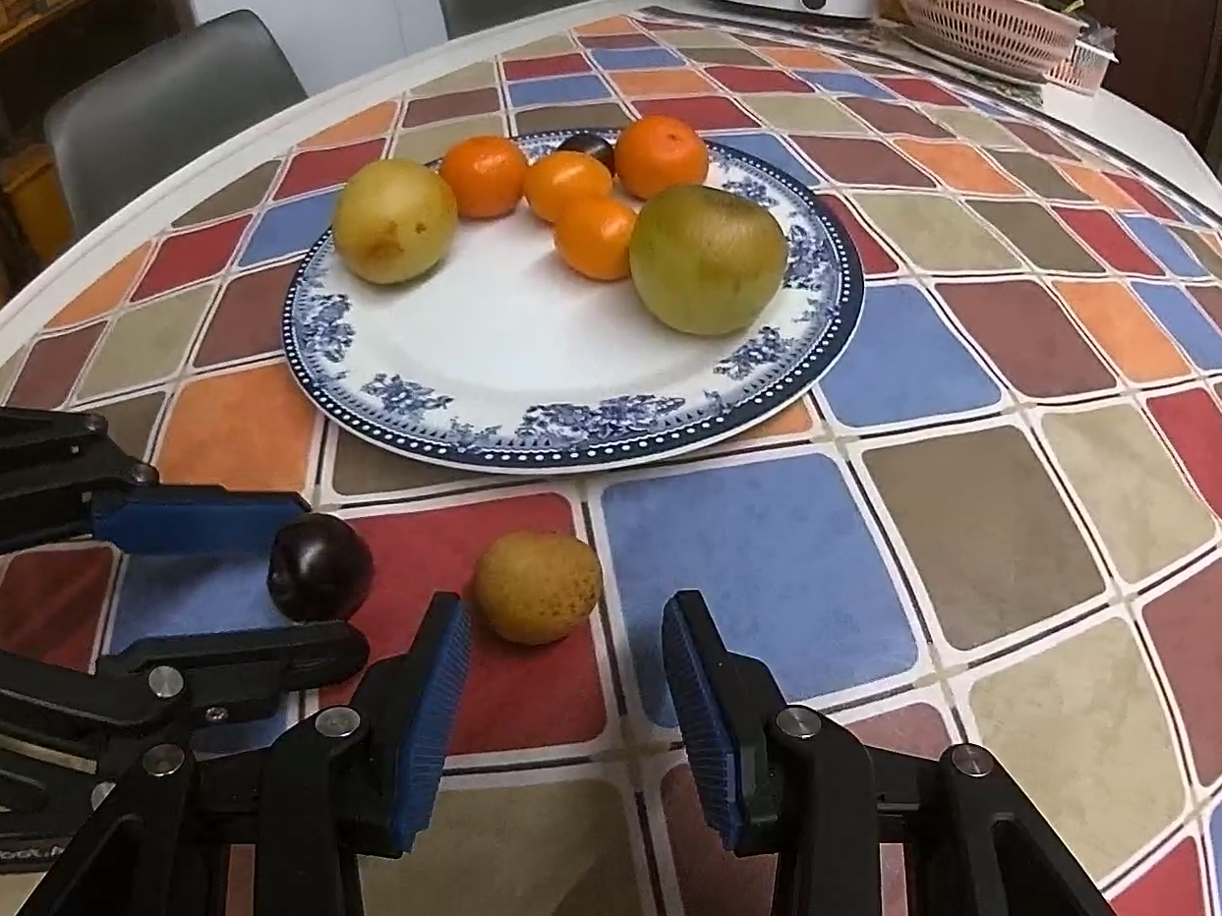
Could a parallel gripper set to 6.6 centimetres close around the small brown-green kiwi at 537,582? Reply YES or NO. Answer: YES
Estimate, in the real 3D scene, the distance from the blue-and-white plate at 498,365 to the small brown-green kiwi at 537,582. Round it. Write numbers in words. Answer: nine centimetres
Depth reading at the small brown-green kiwi at 537,582? Round it. Write numbers in words. Answer: twelve centimetres
What distance separates the blue-and-white plate at 498,365 from the camera? Round it. Write numbers in words. Answer: nineteen centimetres
